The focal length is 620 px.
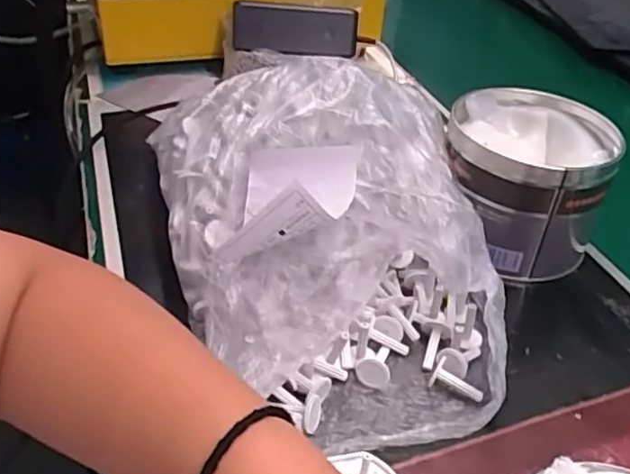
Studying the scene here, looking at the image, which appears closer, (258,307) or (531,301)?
(258,307)

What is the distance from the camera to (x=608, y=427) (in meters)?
0.37

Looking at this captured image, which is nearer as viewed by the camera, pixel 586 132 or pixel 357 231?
pixel 357 231

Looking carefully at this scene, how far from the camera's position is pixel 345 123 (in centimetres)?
42.2

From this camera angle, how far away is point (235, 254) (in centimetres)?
38.1

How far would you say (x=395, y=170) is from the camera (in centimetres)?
41.5

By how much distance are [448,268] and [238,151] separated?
162mm

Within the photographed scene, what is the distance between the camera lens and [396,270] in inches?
17.75

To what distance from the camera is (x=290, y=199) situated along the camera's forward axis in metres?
0.36

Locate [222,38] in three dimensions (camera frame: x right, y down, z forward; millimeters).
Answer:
(-103, -223, 696)

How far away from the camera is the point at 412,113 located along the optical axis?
0.46 m

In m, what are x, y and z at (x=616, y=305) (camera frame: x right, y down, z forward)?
(0.224, 0.051, 0.456)

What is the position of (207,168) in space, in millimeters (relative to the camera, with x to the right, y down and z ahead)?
(-75, -48, 437)

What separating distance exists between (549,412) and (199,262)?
9.40 inches

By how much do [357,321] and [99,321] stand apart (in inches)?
6.58

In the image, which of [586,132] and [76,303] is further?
[586,132]

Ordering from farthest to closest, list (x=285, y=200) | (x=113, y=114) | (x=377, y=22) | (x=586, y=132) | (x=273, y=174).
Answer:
1. (x=377, y=22)
2. (x=113, y=114)
3. (x=586, y=132)
4. (x=273, y=174)
5. (x=285, y=200)

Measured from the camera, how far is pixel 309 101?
44.2 centimetres

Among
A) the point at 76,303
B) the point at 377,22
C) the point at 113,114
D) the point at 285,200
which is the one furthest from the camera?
the point at 377,22

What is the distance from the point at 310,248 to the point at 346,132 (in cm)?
8.2

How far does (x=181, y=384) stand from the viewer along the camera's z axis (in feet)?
0.88

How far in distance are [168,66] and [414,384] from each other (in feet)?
1.63

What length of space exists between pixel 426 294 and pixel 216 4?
410 mm
